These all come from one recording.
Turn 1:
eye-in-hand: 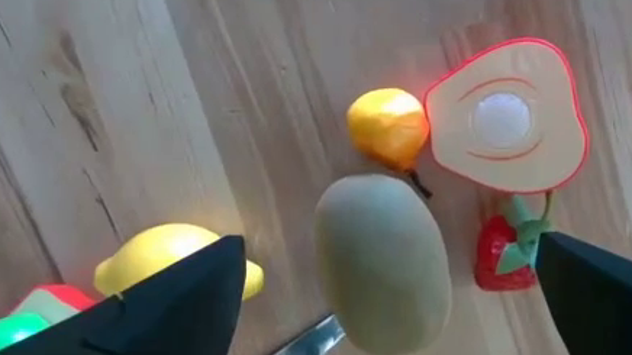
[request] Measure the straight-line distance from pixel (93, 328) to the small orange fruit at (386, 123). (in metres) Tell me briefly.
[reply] 0.129 metres
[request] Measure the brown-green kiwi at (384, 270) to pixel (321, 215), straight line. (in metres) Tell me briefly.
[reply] Straight line: 0.031 metres.
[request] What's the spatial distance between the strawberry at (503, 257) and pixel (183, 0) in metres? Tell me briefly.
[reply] About 0.166 metres apart.
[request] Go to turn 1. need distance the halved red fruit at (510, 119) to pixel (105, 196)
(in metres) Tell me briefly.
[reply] Roughly 0.173 metres.
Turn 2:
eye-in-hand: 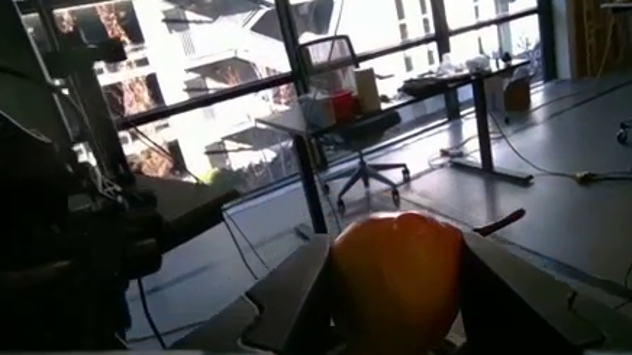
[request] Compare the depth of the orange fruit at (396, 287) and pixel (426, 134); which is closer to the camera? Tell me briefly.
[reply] It's the orange fruit at (396, 287).
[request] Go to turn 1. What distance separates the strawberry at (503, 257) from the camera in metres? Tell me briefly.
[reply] 0.173 metres, roughly.
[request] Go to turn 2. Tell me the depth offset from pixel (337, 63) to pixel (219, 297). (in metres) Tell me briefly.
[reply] Just about -1.021 metres.
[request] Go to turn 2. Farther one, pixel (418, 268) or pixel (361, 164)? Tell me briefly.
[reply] Pixel (361, 164) sits farther back.
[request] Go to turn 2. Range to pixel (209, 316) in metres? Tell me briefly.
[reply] Approximately 2.401 metres.
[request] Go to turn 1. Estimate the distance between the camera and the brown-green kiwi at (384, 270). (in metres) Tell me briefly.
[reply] It's roughly 0.160 metres from the lens.
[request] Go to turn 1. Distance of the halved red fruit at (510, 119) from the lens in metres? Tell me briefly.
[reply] 0.166 metres, roughly.
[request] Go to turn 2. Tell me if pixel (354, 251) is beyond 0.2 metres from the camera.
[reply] No.
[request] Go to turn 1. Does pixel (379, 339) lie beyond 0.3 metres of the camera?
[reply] No.
